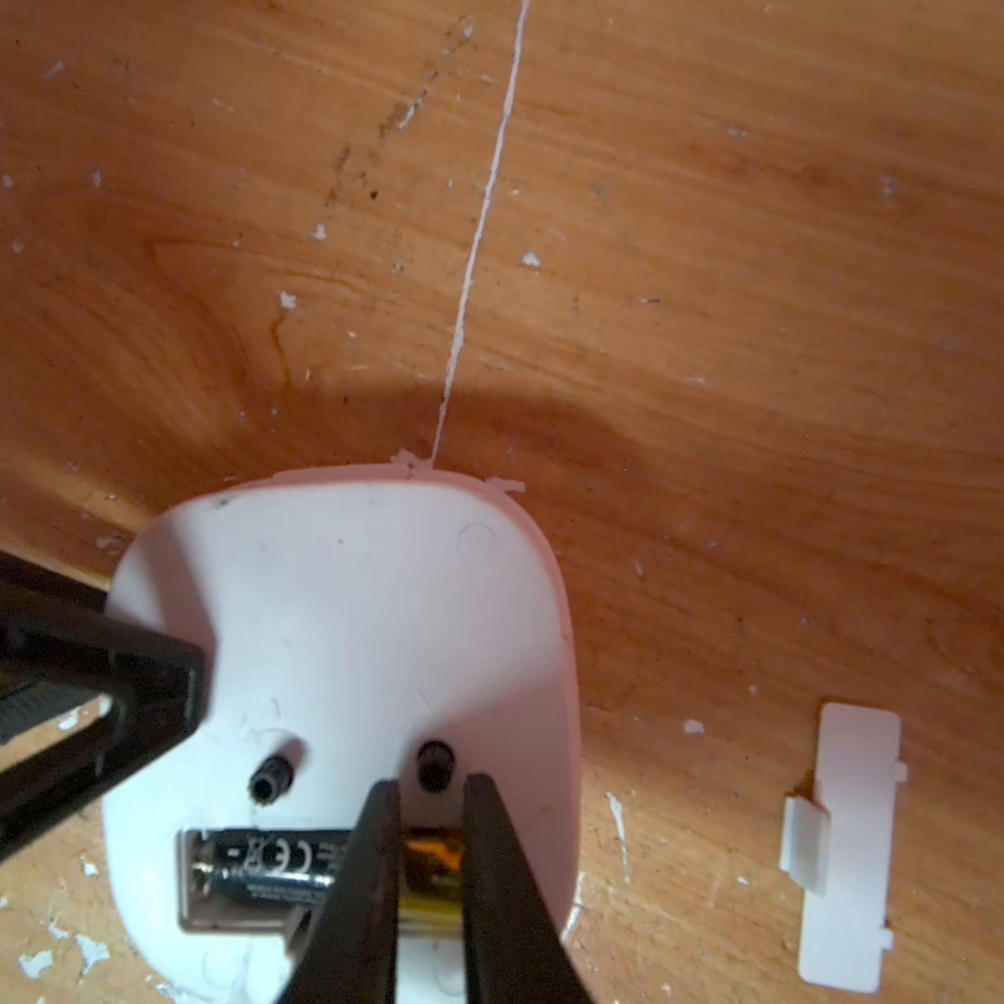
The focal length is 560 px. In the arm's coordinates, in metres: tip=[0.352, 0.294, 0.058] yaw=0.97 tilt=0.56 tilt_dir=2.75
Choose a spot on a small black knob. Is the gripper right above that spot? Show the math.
Small black knob: at (437, 761)
Going straight down, the gripper lands at: (441, 798)
Error right in the picture ≈ -0.001 m
Error up in the picture ≈ 0.007 m
Picture right, in the arm's axes = (cos(yaw), sin(yaw)) = (cos(0.97), sin(0.97)) = (0.565, 0.825)
Picture up, in the arm's axes = (-sin(yaw), cos(yaw)) = (-0.825, 0.565)
Move = error right * picture right + error up * picture up = -0.001 * (0.565, 0.825) + 0.007 * (-0.825, 0.565) = (-0.006, 0.003) m
Target = tip + move = (0.352, 0.294) + (-0.006, 0.003) = (0.346, 0.297) m
Distance to move = sqrt((-0.006)^2 + 0.003^2) = 0.007 m
Lined up (within 0.02 m)? 0.007 < 0.02, so yes
